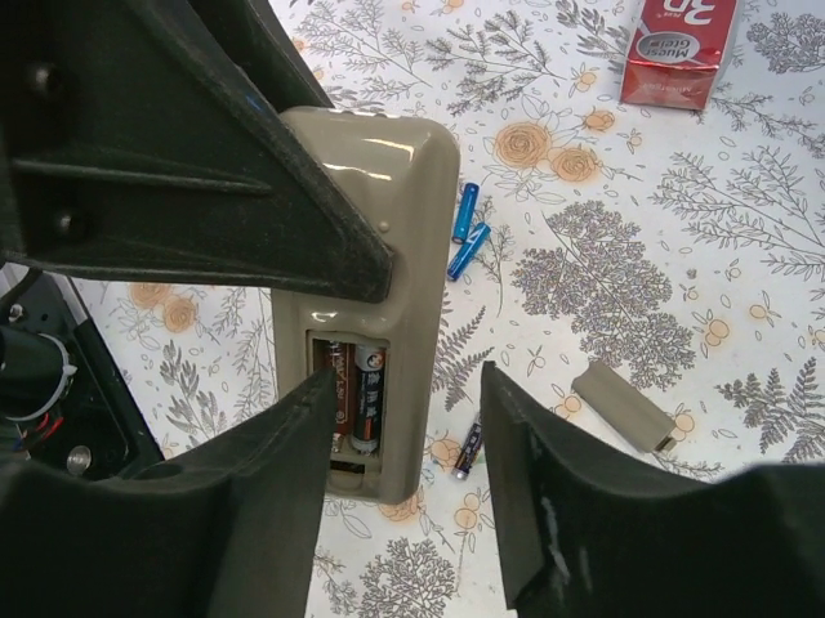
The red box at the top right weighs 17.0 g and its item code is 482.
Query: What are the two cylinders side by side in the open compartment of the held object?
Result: They are batteries.
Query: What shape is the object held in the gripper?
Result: It is a long rectangular block with rounded corners.
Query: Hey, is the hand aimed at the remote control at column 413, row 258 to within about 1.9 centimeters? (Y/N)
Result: N
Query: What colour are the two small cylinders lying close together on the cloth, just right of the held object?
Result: Bright blue
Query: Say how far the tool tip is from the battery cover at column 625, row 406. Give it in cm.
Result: 19.0
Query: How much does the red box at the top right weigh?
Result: The red box weighs 17.0 g.
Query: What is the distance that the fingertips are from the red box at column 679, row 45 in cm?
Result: 30.6
